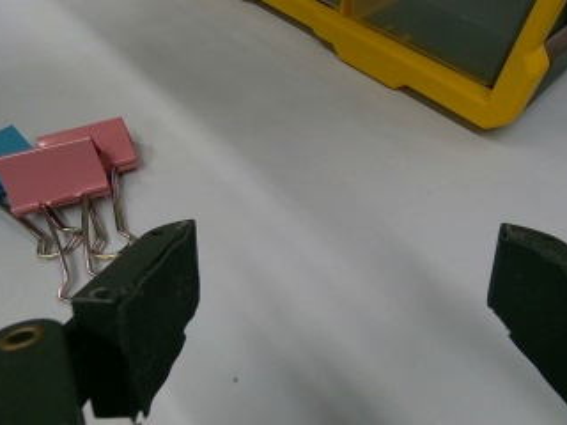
the pink clip located at (48, 174) real width (centimetres): 3
